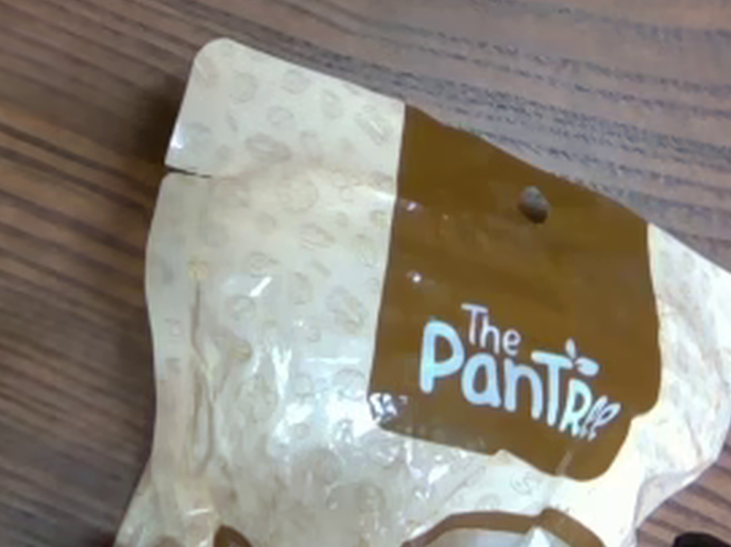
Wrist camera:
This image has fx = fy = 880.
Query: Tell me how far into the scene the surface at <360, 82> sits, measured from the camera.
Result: Around 214 millimetres.
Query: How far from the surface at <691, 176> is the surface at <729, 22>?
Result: Estimated: 40 millimetres.
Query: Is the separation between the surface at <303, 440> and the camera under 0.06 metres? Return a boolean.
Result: false
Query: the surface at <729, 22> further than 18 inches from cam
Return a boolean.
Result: false
